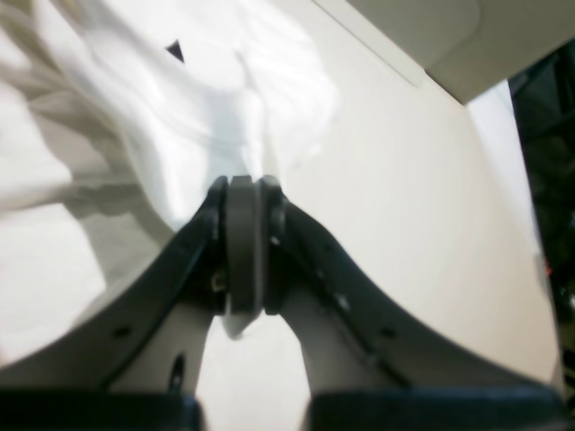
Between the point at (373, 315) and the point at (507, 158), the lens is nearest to the point at (373, 315).
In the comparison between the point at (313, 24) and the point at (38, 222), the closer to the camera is the point at (38, 222).
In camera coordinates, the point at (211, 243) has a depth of 9.0 centimetres.
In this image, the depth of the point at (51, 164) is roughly 18.3 centimetres.
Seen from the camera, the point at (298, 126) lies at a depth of 32.0 centimetres.
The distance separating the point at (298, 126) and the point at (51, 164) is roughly 20.8 centimetres.
